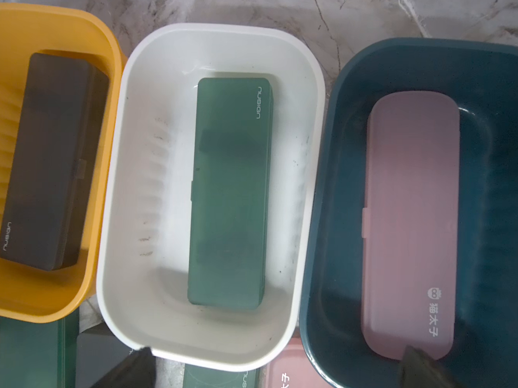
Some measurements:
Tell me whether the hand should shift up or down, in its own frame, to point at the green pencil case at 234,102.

up

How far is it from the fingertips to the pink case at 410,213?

~0.176 meters

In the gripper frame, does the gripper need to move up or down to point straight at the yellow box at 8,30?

up

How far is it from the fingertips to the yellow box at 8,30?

~0.355 meters

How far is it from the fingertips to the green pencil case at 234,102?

~0.206 meters

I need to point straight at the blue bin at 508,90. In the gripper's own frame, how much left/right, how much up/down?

right: 0.175 meters, up: 0.078 meters

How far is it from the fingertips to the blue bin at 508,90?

~0.249 meters

